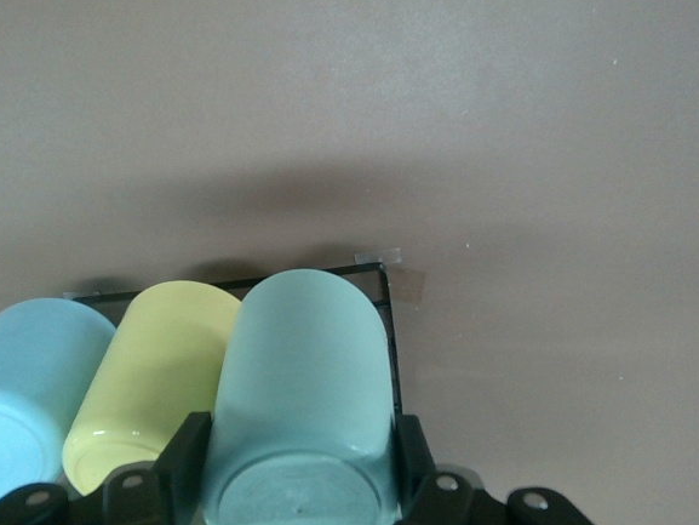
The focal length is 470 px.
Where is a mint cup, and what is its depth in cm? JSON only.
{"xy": [298, 397], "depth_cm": 13.4}
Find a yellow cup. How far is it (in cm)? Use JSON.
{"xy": [152, 378], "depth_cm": 18.3}
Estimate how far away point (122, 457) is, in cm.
17.0
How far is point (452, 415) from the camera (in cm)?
34.9
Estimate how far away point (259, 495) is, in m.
0.124
